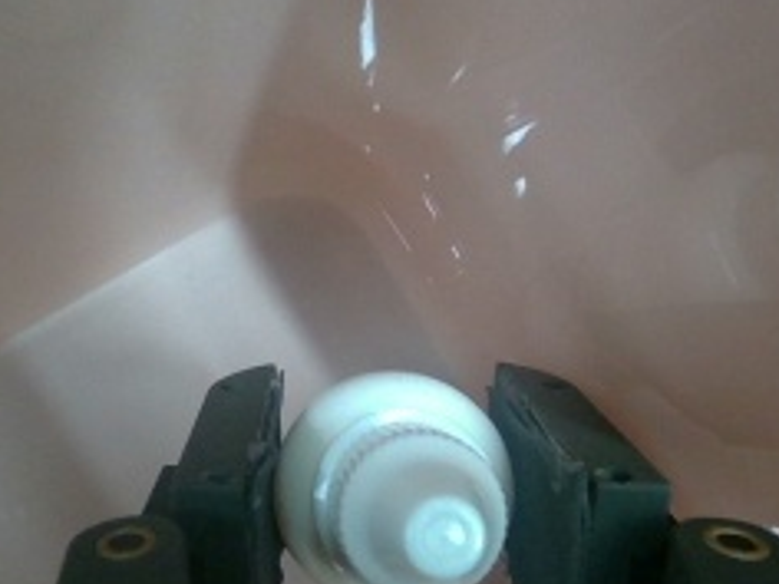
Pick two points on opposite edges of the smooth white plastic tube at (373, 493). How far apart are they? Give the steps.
Real span: about 2.6 cm
Opposite edges: (278, 493), (509, 493)
Span in pixels = 509 - 278 = 231 px
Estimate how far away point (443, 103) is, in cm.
15.2
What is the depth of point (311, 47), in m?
0.150
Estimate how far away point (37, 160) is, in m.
0.144
